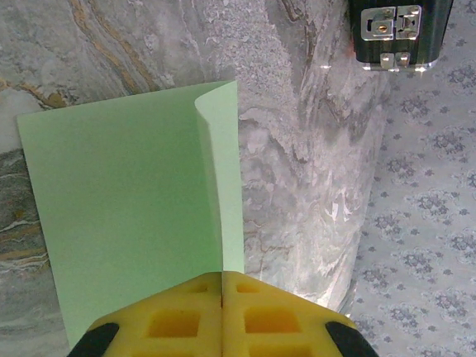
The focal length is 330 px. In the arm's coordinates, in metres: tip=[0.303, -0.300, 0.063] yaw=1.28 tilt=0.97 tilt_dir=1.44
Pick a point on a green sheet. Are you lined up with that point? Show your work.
Green sheet: pixel (135, 176)
Spot straight below the gripper: (138, 252)
Offset right in the picture ≈ 0.001 m
Offset up in the picture ≈ 0.027 m
Picture right, in the arm's axes = (cos(yaw), sin(yaw)) = (cos(1.28), sin(1.28)) = (0.287, 0.958)
Picture up, in the arm's axes = (-sin(yaw), cos(yaw)) = (-0.958, 0.287)
Move = offset right * picture right + offset up * picture up = 0.001 * (0.287, 0.958) + 0.027 * (-0.958, 0.287) = (-0.026, 0.009) m
New position = tip + move = (0.303, -0.300) + (-0.026, 0.009) = (0.277, -0.291) m
Distance to move = sqrt((-0.026)^2 + 0.009^2) = 0.028 m
Lined up (within 0.02 m)? 0.028 >= 0.02, so no
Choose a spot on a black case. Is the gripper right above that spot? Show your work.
Black case: pixel (397, 35)
Spot straight below the gripper: (138, 252)
Offset right in the picture ≈ 0.240 m
Offset up in the picture ≈ 0.082 m
Picture right, in the arm's axes = (cos(yaw), sin(yaw)) = (cos(1.28), sin(1.28)) = (0.287, 0.958)
Picture up, in the arm's axes = (-sin(yaw), cos(yaw)) = (-0.958, 0.287)
Move = offset right * picture right + offset up * picture up = 0.240 * (0.287, 0.958) + 0.082 * (-0.958, 0.287) = (-0.010, 0.253) m
New position = tip + move = (0.303, -0.300) + (-0.010, 0.253) = (0.293, -0.047) m
Distance to move = sqrt((-0.010)^2 + 0.253^2) = 0.253 m
Lined up (within 0.02 m)? 0.253 >= 0.02, so no
